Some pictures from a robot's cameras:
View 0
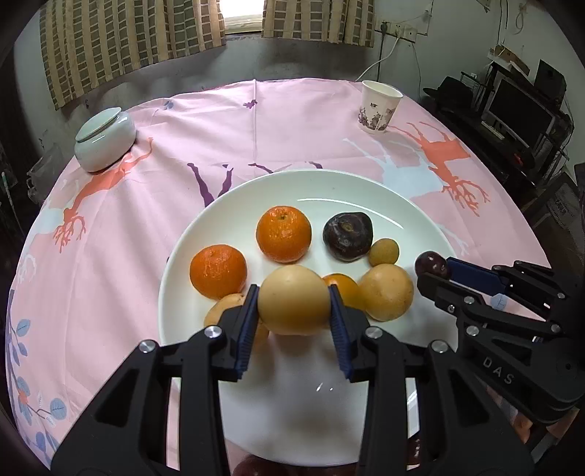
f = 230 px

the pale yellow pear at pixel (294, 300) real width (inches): 1.4
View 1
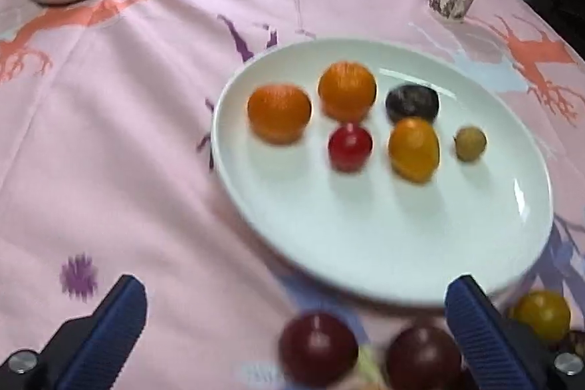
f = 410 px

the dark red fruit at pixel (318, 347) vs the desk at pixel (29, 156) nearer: dark red fruit
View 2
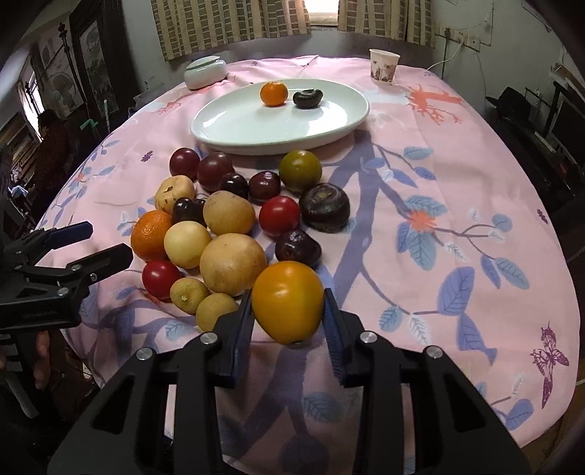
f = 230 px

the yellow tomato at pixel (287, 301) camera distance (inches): 3.8
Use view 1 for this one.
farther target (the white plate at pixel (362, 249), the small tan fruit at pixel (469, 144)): small tan fruit
